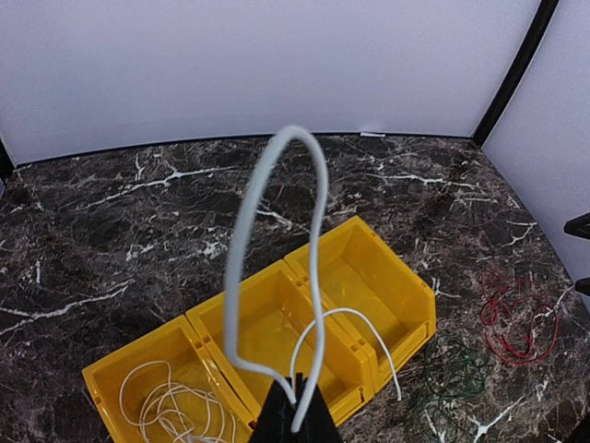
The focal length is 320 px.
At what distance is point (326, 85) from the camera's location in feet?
1.895

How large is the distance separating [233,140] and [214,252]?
0.250 metres

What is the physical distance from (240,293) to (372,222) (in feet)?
0.890

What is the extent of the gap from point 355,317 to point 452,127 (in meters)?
0.635

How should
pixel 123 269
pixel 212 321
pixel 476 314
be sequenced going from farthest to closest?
pixel 476 314 > pixel 123 269 > pixel 212 321

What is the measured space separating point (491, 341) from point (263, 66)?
591mm

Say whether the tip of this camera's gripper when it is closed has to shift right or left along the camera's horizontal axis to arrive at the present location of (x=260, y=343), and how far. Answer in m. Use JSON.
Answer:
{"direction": "left", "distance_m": 0.034}

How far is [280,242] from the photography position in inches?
17.79

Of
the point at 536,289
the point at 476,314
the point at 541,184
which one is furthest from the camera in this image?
the point at 541,184

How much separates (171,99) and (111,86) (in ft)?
0.380

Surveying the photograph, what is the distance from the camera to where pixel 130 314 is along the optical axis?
1.148 feet

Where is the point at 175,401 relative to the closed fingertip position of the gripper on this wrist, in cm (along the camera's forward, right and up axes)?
(20.0, -12.4, -14.0)

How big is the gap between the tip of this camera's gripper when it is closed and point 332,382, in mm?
276

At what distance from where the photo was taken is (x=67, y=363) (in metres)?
0.293

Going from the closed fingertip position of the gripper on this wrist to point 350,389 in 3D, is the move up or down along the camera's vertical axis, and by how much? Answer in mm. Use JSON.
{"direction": "down", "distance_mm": 126}

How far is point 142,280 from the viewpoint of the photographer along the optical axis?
38.2 cm

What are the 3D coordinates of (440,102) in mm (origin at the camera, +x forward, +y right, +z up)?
(675, 373, 292)

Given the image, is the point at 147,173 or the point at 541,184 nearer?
the point at 147,173

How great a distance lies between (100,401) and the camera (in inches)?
8.44

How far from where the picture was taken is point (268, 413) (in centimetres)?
7.1

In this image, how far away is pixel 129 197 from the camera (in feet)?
1.520

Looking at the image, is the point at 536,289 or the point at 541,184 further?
the point at 541,184

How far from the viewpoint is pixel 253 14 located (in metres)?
0.434

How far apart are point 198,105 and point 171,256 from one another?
0.960ft

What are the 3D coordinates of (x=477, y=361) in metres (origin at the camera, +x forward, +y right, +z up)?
(0.366, 0.272, -0.198)

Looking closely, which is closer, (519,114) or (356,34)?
(356,34)

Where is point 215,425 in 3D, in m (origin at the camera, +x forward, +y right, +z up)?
(0.283, -0.077, -0.216)
